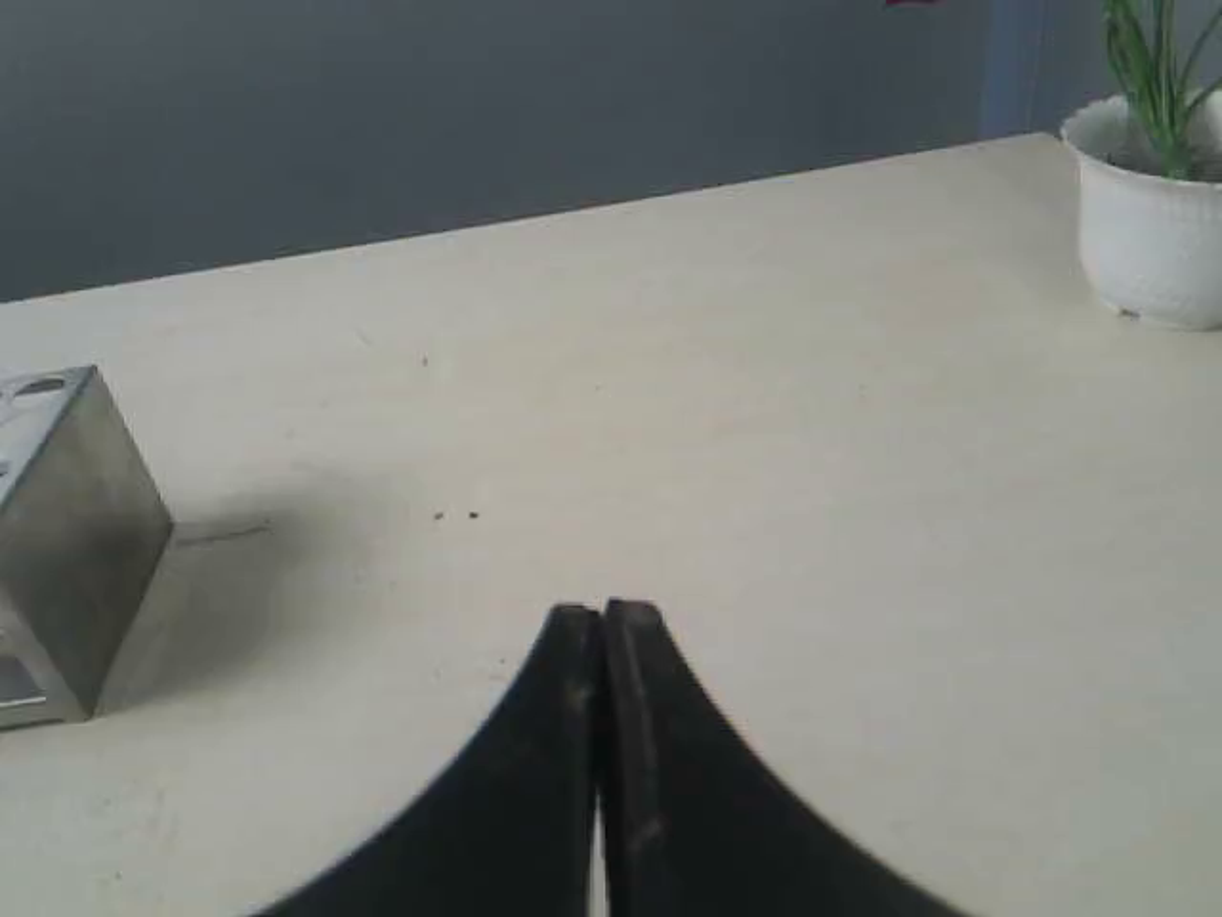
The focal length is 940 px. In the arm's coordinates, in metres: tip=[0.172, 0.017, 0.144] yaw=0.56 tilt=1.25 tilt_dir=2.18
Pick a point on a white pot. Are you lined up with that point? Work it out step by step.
White pot: at (1150, 230)
Spot straight below the gripper: below the image
Error right in the image ≈ 0.229 m
Error up in the image ≈ 0.313 m
Image right, in the arm's axes = (cos(yaw), sin(yaw)) = (cos(0.56), sin(0.56)) = (0.847, 0.531)
Image up, in the arm's axes = (-sin(yaw), cos(yaw)) = (-0.531, 0.847)
Move = error right × image right + error up × image up = 0.229 × (0.847, 0.531) + 0.313 × (-0.531, 0.847) = (0.028, 0.387) m
Target = tip + move = (0.172, 0.017) + (0.028, 0.387) = (0.200, 0.404) m
Length of the move = √(0.028² + 0.387²) = 0.388 m
Lined up (within 0.02 m)? 0.388 ≥ 0.02, so no
